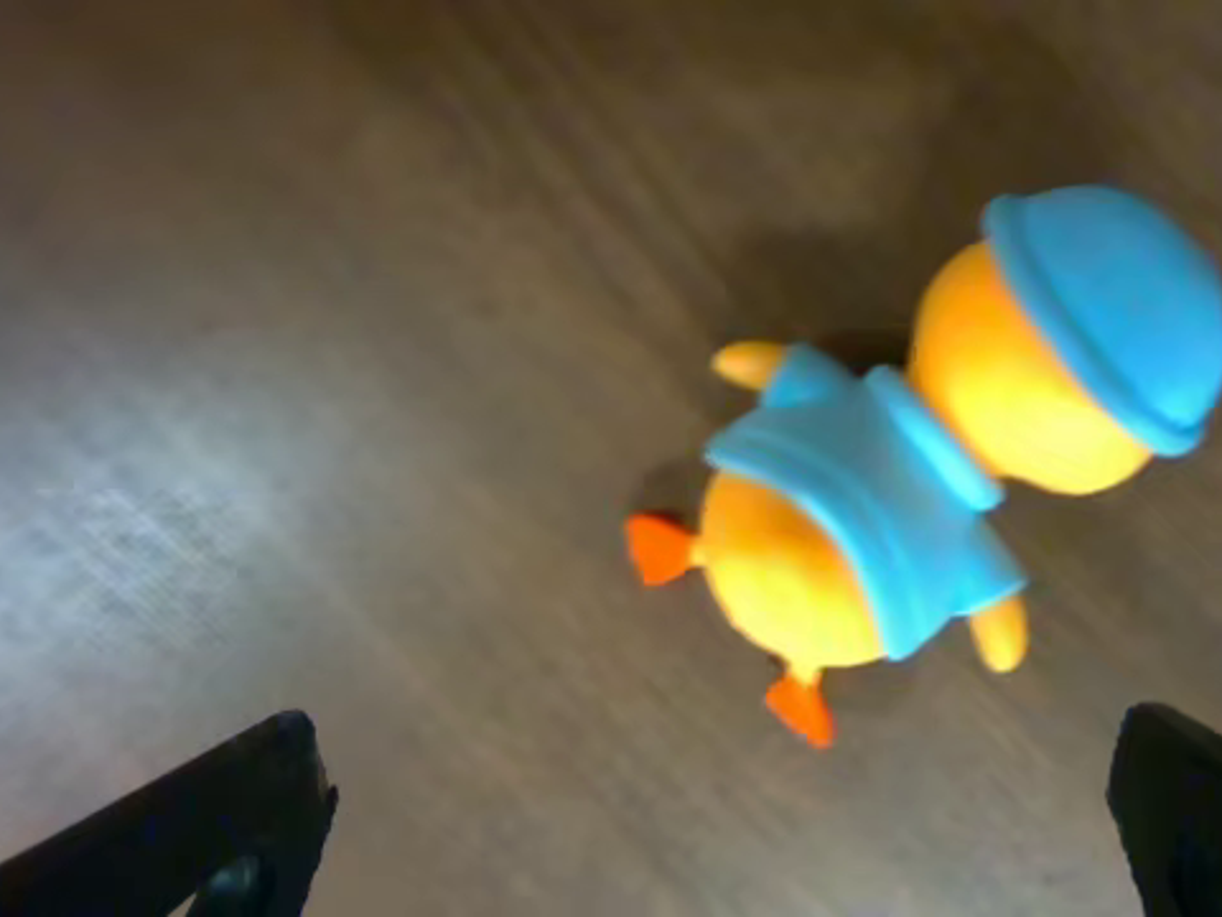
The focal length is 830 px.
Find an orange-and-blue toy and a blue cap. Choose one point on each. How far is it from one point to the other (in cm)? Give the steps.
Orange-and-blue toy: at (1078, 327), depth ≈ 12.7 cm
Blue cap: at (1113, 276), depth ≈ 13.0 cm
Gap in the image plane ≈ 1.1 cm
Depth gap = 13.0 - 12.7 = 0.3 cm
Total distance = √(gap in the image plane² + depth gap²) = √(1.1² + 0.3²) = 1.1 cm
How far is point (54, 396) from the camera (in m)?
0.209
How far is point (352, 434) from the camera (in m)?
0.200
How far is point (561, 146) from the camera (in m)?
0.190
